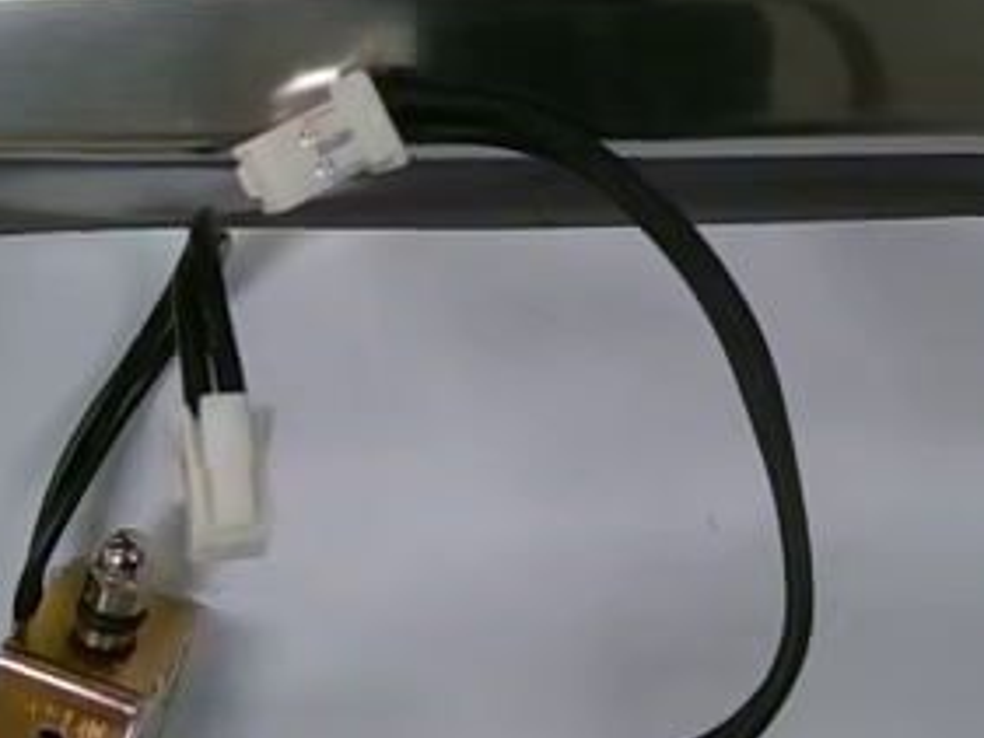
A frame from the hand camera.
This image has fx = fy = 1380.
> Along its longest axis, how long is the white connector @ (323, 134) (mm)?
10 millimetres or so.
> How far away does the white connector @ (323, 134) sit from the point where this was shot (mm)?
Roughly 86 millimetres from the viewpoint.
